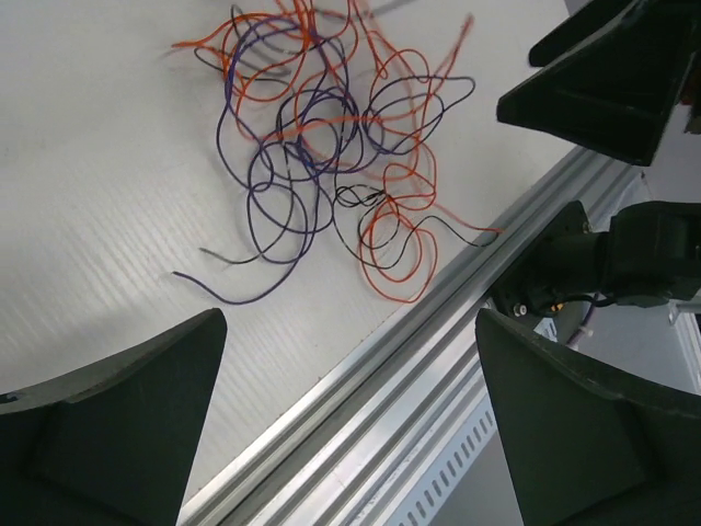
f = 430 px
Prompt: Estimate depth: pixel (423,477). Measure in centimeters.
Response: That's 36.1 cm.

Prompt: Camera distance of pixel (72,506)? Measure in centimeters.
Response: Roughly 7.3 cm.

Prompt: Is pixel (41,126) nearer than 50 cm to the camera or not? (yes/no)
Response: yes

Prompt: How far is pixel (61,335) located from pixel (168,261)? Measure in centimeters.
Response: roughly 6.6 cm

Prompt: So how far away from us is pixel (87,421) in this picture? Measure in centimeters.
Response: That's 7.5 cm.

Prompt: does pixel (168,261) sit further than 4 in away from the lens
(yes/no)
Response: yes

